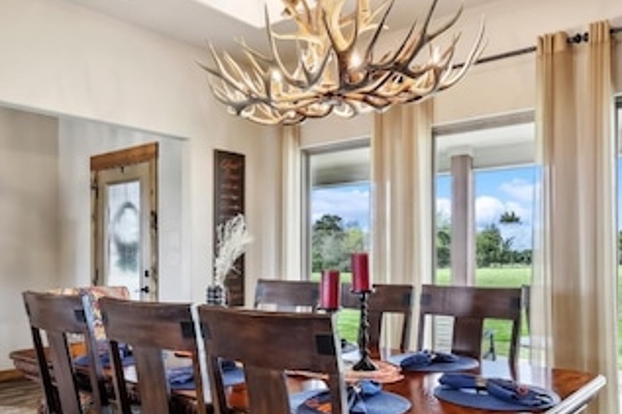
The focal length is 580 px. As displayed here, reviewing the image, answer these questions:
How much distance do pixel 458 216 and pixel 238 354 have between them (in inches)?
106

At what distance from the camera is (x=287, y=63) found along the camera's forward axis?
475cm

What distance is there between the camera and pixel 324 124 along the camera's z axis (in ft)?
15.1

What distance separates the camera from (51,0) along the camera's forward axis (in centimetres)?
372

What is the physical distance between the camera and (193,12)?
154 inches

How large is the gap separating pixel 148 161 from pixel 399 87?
133 inches

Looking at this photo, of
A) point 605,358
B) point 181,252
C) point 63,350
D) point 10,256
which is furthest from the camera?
point 10,256

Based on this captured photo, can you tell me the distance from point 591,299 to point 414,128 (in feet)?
5.08

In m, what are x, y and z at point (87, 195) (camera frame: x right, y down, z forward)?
(-2.33, -0.10, 6.13)

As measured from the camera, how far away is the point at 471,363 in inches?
92.5

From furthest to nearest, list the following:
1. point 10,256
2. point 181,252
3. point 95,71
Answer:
1. point 10,256
2. point 181,252
3. point 95,71

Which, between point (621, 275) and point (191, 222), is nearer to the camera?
point (621, 275)

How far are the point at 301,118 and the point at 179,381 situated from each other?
4.22 feet

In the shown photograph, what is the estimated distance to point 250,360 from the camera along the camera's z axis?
1.48 meters

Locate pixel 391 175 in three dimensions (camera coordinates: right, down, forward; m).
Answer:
(0.56, -0.20, 3.98)

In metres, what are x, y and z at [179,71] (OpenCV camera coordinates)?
(-0.96, -0.98, 4.40)

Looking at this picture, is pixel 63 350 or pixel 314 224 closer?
pixel 63 350

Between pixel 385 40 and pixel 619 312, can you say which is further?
pixel 385 40

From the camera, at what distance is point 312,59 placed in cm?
266

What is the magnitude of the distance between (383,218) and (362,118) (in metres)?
0.85

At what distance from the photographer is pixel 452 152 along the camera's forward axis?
398 centimetres

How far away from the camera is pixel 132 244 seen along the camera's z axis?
18.1ft

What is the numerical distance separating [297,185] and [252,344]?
331cm
